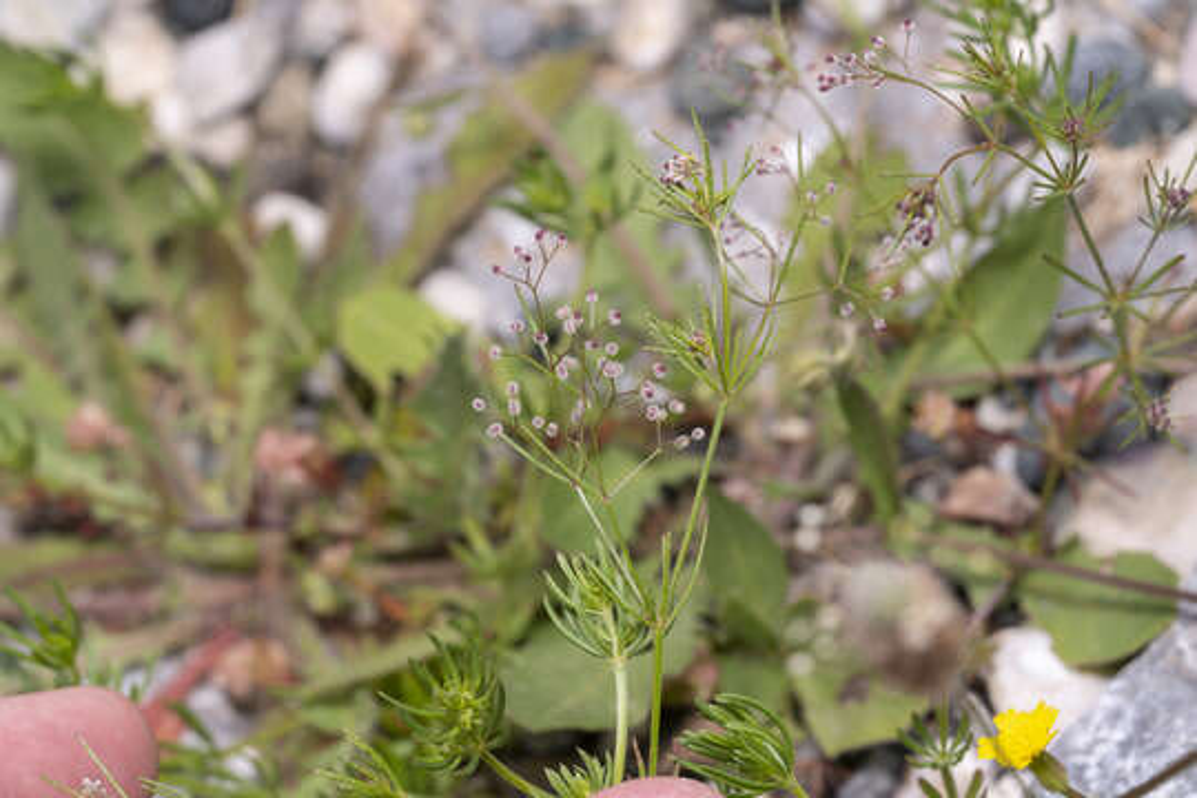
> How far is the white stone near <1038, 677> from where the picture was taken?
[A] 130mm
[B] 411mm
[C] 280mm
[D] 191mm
D
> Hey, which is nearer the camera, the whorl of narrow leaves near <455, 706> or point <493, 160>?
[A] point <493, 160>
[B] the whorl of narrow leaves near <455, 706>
B
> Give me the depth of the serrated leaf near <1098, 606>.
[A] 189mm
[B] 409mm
A
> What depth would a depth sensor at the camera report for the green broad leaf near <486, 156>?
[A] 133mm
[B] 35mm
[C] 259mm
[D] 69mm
C
